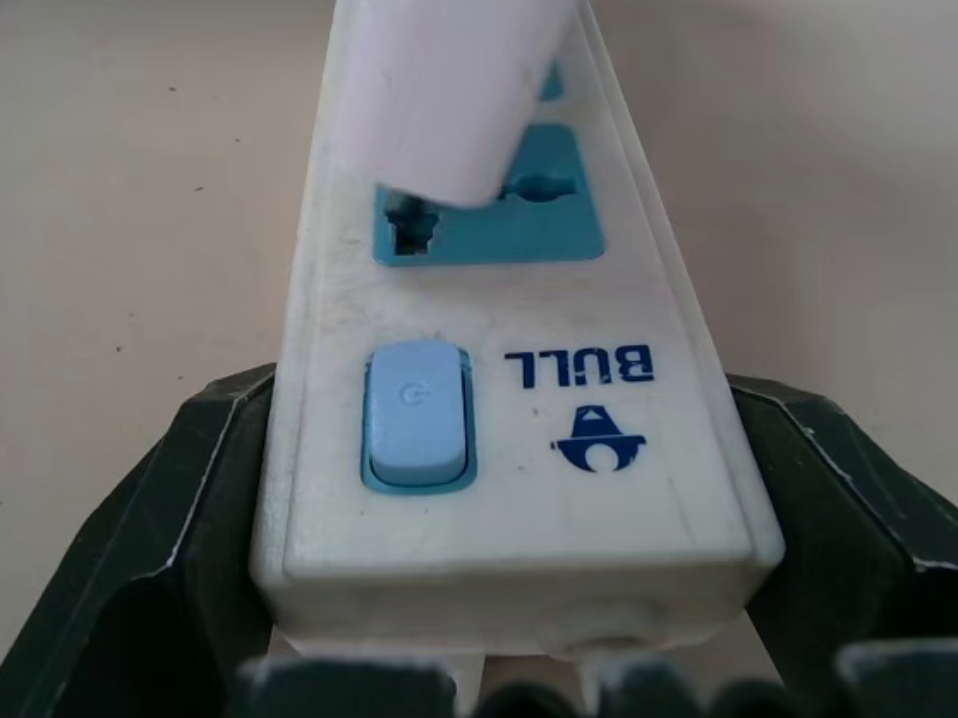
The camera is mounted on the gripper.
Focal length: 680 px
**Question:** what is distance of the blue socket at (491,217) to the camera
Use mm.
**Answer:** ~97mm

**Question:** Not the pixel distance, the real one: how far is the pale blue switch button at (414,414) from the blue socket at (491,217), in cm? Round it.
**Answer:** ~4cm

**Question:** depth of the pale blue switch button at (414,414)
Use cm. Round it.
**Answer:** ~8cm

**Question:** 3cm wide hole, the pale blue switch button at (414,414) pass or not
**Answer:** Yep

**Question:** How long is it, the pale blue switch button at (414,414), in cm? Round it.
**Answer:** ~2cm

